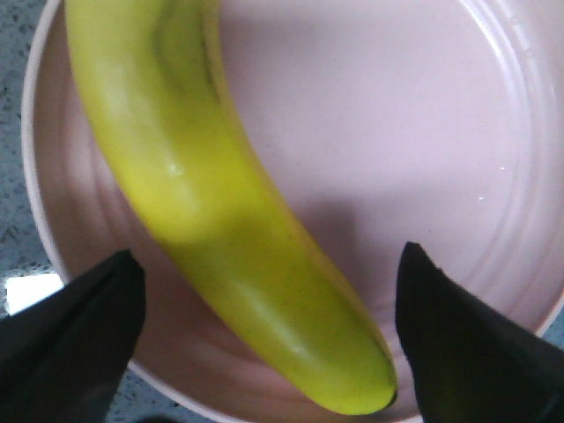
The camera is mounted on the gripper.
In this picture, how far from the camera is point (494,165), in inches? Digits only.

6.8

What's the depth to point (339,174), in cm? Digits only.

16.2

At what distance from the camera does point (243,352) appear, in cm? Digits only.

14.9

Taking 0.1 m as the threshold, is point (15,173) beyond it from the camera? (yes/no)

Yes

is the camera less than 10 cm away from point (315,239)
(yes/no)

No

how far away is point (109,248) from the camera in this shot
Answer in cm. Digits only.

13.1

